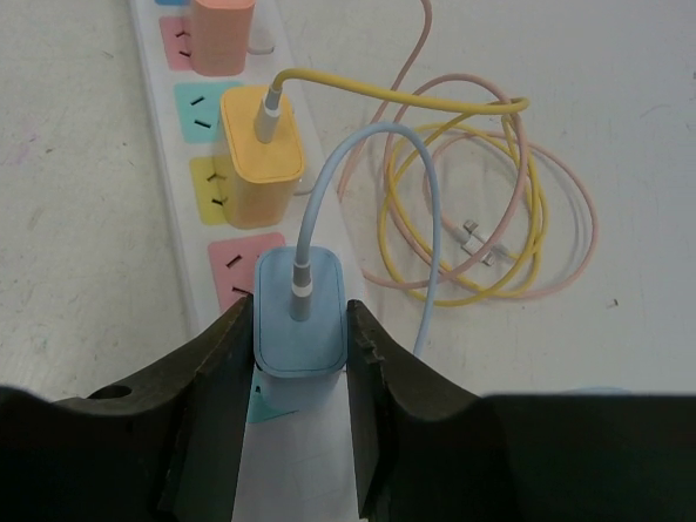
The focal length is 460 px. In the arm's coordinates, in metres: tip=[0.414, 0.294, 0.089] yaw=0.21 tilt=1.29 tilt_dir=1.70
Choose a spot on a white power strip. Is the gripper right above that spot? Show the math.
White power strip: pixel (295, 488)
Going straight down, the gripper lands at: (301, 311)
Error right in the picture ≈ 0.013 m
Error up in the picture ≈ -0.056 m
Picture right, in the arm's axes = (cos(yaw), sin(yaw)) = (cos(0.21), sin(0.21)) = (0.978, 0.208)
Picture up, in the arm's axes = (-sin(yaw), cos(yaw)) = (-0.208, 0.978)
Move = error right * picture right + error up * picture up = 0.013 * (0.978, 0.208) + (-0.056) * (-0.208, 0.978) = (0.024, -0.052) m
Target = tip + move = (0.414, 0.294) + (0.024, -0.052) = (0.438, 0.242) m
Length of the move = sqrt(0.024^2 + (-0.052)^2) = 0.057 m
Lined up (within 0.02 m)? 0.057 >= 0.02, so no
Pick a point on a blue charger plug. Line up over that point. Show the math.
Blue charger plug: pixel (301, 356)
Going straight down, the gripper lands at: (301, 311)
Error right in the picture ≈ -0.001 m
Error up in the picture ≈ -0.016 m
Picture right, in the arm's axes = (cos(yaw), sin(yaw)) = (cos(0.21), sin(0.21)) = (0.978, 0.208)
Picture up, in the arm's axes = (-sin(yaw), cos(yaw)) = (-0.208, 0.978)
Move = error right * picture right + error up * picture up = -0.001 * (0.978, 0.208) + (-0.016) * (-0.208, 0.978) = (0.002, -0.016) m
Target = tip + move = (0.414, 0.294) + (0.002, -0.016) = (0.416, 0.278) m
Length of the move = sqrt(0.002^2 + (-0.016)^2) = 0.016 m
Lined up before moving (within 0.02 m)? 0.016 < 0.02, so yes
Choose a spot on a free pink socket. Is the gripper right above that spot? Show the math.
Free pink socket: pixel (175, 29)
Going straight down, the gripper lands at: (301, 311)
Error right in the picture ≈ -0.058 m
Error up in the picture ≈ 0.153 m
Picture right, in the arm's axes = (cos(yaw), sin(yaw)) = (cos(0.21), sin(0.21)) = (0.978, 0.208)
Picture up, in the arm's axes = (-sin(yaw), cos(yaw)) = (-0.208, 0.978)
Move = error right * picture right + error up * picture up = -0.058 * (0.978, 0.208) + 0.153 * (-0.208, 0.978) = (-0.089, 0.138) m
Target = tip + move = (0.414, 0.294) + (-0.089, 0.138) = (0.325, 0.432) m
Length of the move = sqrt((-0.089)^2 + 0.138^2) = 0.164 m
Lined up (within 0.02 m)? 0.164 >= 0.02, so no
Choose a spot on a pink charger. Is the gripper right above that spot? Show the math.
Pink charger: pixel (222, 4)
Going straight down, the gripper lands at: (301, 311)
Error right in the picture ≈ -0.037 m
Error up in the picture ≈ 0.129 m
Picture right, in the arm's axes = (cos(yaw), sin(yaw)) = (cos(0.21), sin(0.21)) = (0.978, 0.208)
Picture up, in the arm's axes = (-sin(yaw), cos(yaw)) = (-0.208, 0.978)
Move = error right * picture right + error up * picture up = -0.037 * (0.978, 0.208) + 0.129 * (-0.208, 0.978) = (-0.063, 0.118) m
Target = tip + move = (0.414, 0.294) + (-0.063, 0.118) = (0.351, 0.412) m
Length of the move = sqrt((-0.063)^2 + 0.118^2) = 0.134 m
Lined up (within 0.02 m)? 0.134 >= 0.02, so no
